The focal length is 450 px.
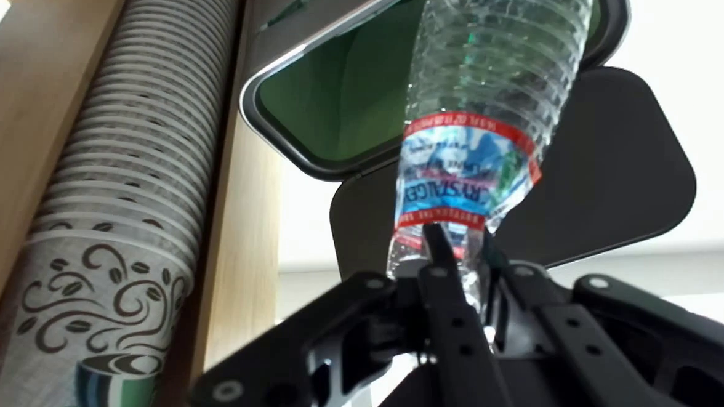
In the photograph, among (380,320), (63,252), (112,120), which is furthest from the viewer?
(112,120)

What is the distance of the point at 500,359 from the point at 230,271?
8.65 inches

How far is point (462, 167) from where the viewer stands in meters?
0.16

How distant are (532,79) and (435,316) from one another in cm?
10.3

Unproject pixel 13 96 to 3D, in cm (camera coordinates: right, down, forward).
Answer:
(-20.5, -6.3, 27.1)

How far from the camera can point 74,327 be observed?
204 millimetres

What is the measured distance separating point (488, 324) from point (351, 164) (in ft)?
0.79

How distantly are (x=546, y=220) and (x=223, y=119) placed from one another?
0.24 m

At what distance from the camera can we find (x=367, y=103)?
0.37 metres

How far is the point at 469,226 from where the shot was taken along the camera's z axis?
0.16 m

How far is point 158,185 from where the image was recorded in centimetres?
24.9

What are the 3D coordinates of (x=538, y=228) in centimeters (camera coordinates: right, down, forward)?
(11.5, 1.6, 29.2)

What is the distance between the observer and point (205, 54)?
1.080ft

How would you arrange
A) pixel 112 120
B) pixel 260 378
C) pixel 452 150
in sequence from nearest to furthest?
1. pixel 260 378
2. pixel 452 150
3. pixel 112 120

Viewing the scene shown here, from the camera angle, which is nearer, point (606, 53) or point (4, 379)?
point (4, 379)

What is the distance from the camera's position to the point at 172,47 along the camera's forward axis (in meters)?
0.31

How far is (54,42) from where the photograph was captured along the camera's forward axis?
0.975 ft

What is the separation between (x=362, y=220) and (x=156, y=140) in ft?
0.53

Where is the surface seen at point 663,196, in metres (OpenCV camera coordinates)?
(0.170, -0.004, 0.252)

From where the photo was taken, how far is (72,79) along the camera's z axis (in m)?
0.27

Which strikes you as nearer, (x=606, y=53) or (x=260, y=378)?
(x=260, y=378)

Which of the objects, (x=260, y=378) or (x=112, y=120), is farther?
(x=112, y=120)

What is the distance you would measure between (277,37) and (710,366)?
273 millimetres
